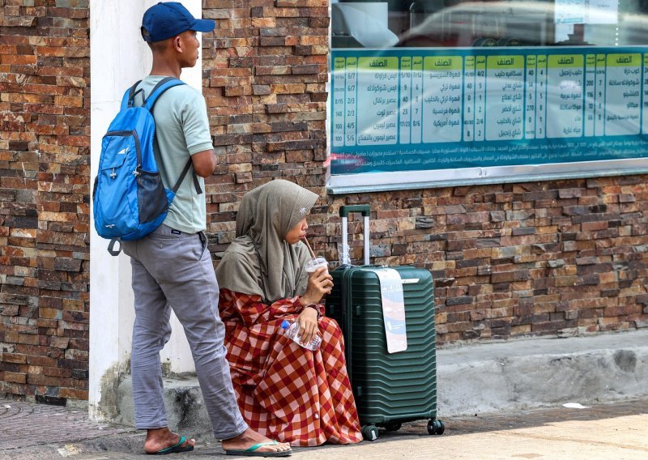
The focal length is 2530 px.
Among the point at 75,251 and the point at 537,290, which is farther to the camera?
the point at 537,290

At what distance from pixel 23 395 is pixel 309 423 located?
211 cm

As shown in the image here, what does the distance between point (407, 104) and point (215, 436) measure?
128 inches

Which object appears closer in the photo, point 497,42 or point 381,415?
point 381,415

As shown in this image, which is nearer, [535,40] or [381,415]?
[381,415]

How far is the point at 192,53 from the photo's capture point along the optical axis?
10625 millimetres

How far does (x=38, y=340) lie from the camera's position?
12727 mm

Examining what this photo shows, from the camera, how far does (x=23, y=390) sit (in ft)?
42.3

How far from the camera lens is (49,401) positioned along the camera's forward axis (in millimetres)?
12750

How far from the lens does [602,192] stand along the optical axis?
49.7ft

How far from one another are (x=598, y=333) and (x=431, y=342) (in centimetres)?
316

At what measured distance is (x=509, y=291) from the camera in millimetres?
14555

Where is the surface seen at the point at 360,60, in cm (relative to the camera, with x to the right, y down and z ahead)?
(20, -91, 1350)

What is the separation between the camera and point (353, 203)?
44.1ft

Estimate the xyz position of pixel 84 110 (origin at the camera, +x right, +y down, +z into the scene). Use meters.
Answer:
(-1.16, -0.58, 12.20)

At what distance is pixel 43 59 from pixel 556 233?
3.78m

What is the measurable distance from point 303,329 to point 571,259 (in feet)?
13.4

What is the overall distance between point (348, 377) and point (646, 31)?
4.59 m

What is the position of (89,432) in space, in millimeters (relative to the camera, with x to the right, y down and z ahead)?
(-1082, 936, 11664)

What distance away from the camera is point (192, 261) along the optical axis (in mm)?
10484

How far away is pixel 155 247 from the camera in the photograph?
10398 mm
